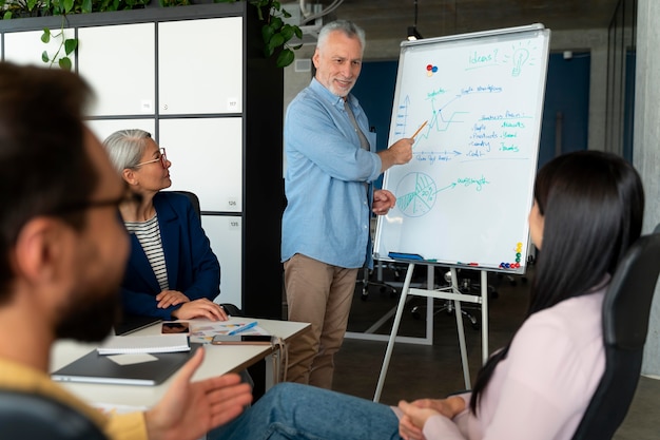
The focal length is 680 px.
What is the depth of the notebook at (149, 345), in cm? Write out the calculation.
Opposite edges: (98, 346), (189, 343)
Real size ≈ 23.9 cm
Size in the image = √((189 − 98)² + (346 − 343)²) = 91 px
Depth = focal length × real size ÷ size in the image = 680 × 23.9 ÷ 91 = 178.6 cm
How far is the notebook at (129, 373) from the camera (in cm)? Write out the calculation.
Opposite edges: (53, 372), (184, 364)
Real size ≈ 30.5 cm
Size in the image = √((184 − 53)² + (372 − 364)²) = 131 px
Depth = focal length × real size ÷ size in the image = 680 × 30.5 ÷ 131 = 158.3 cm
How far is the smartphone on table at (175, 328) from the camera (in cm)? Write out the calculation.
Opposite edges: (161, 328), (189, 327)
Real size ≈ 8.4 cm
Size in the image = √((189 − 161)² + (328 − 327)²) = 28 px
Depth = focal length × real size ÷ size in the image = 680 × 8.4 ÷ 28 = 204.0 cm
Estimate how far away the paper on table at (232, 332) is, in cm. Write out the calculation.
Opposite edges: (189, 332), (267, 332)
Real size ≈ 23.6 cm
Size in the image = 267 − 189 = 78 px
Depth = focal length × real size ÷ size in the image = 680 × 23.6 ÷ 78 = 205.7 cm
